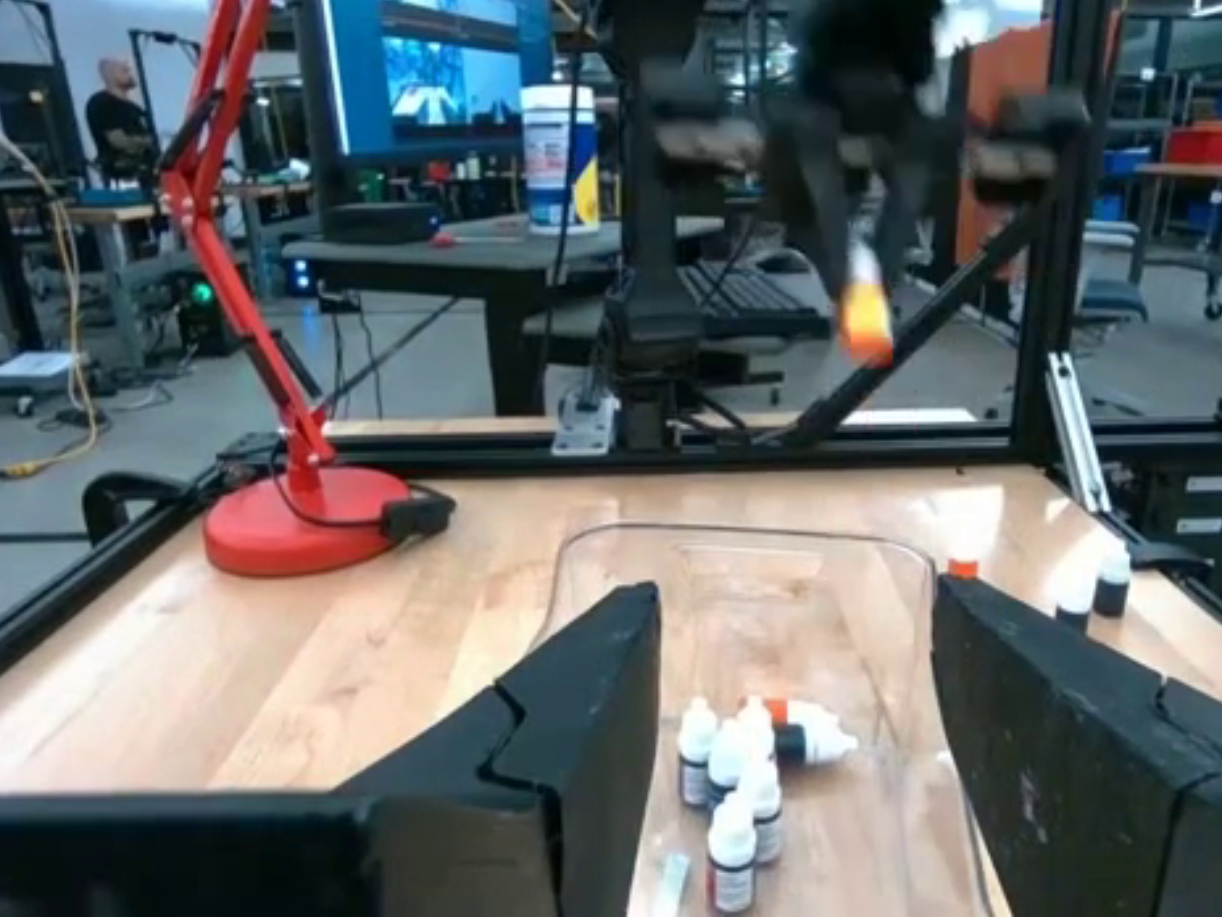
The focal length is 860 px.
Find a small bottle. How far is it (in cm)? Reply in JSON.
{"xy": [699, 723], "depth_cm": 40.2}
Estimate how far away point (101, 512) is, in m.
0.657
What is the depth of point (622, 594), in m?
0.098
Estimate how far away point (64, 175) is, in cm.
363.1
